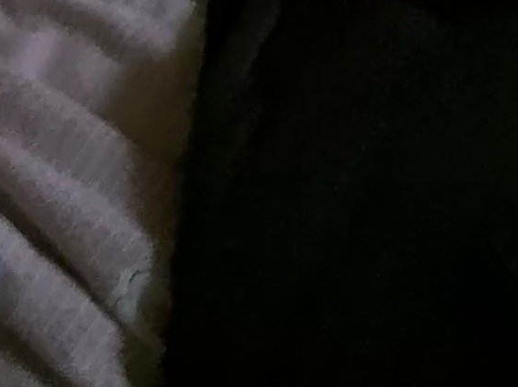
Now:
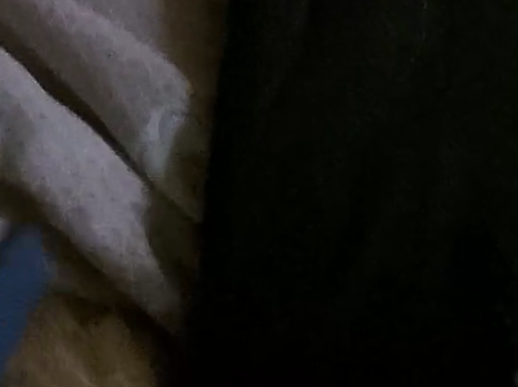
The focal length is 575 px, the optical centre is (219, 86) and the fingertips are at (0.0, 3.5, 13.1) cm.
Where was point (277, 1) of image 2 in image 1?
[234, 161]
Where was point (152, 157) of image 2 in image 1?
[124, 307]
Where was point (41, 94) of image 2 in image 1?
[27, 252]
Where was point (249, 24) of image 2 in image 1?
[207, 184]
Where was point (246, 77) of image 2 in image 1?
[204, 236]
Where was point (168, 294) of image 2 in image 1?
out of view
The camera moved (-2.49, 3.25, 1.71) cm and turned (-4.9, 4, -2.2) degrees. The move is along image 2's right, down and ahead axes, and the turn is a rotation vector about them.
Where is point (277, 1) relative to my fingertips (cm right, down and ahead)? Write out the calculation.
Match in image 1: (234, 161)
Lens distortion: small
Without the rotation = (234, 161) rotated by (4.9, -4, 2.2) degrees = (192, 111)
Shift in y = 111 - 1 = 110 px
Pixels from centre = 111 - 86 = 25 px
Depth = (focal length × move down - pixels from centre × move ahead) / shift = (575 × 3.25 - 25 × 1.71) / 110 = (1868.75 - 42.75) / 110 = 1826 / 110 = 16.6 cm
Right of the camera = (x - centre x) × depth / focal length = (277 - 219) × 16.6 / 575 = 1.7 cm
Down from the camera = (y - centre y) × depth / focal length = (1 - 86) × 16.6 / 575 = -2.5 cm
From the fingertips = (right, down, depth) - fingertips = (1.7, -2.5, 16.6) - (0.0, 3.5, 13.1) = (1.7, -6.0, 3.5) cm
Would the fingertips close on that exact spot? no
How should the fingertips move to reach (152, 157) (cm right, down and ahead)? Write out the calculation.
Match in image 1: (124, 307)
Lens distortion: too large to triangulate
Estimated depth ≈ 14.6 cm
Right of the camera = (x - centre x) × depth / focal length = (152 - 219) × 14.6 / 575 = -1.7 cm
Down from the camera = (y - centre y) × depth / focal length = (157 - 86) × 14.6 / 575 = 1.8 cm
From the fingertips = (right, down, depth) - fingertips = (-1.7, 1.8, 14.6) - (0.0, 3.5, 13.1) = (-1.7, -1.7, 1.5) cm
Would the fingertips close on that exact spot? no
